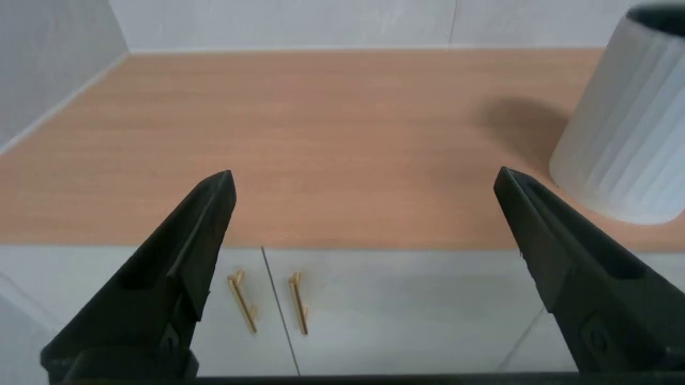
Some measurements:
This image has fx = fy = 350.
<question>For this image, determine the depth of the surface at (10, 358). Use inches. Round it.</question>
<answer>The camera sees the surface at (10, 358) at a depth of 22 in.</answer>
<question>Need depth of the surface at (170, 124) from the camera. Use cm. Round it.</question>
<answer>Relative to the camera, the surface at (170, 124) sits at a depth of 61 cm.</answer>
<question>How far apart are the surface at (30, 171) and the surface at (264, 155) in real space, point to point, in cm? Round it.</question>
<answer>The estimated distance from the surface at (264, 155) to the surface at (30, 171) is 36 cm.</answer>
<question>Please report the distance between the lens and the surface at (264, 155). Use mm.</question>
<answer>From where the picture was taken, the surface at (264, 155) is about 530 mm away.</answer>
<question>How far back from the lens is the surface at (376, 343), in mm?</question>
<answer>Along the camera's viewing axis, the surface at (376, 343) is 635 mm out.</answer>
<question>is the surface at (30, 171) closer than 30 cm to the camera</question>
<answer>no</answer>
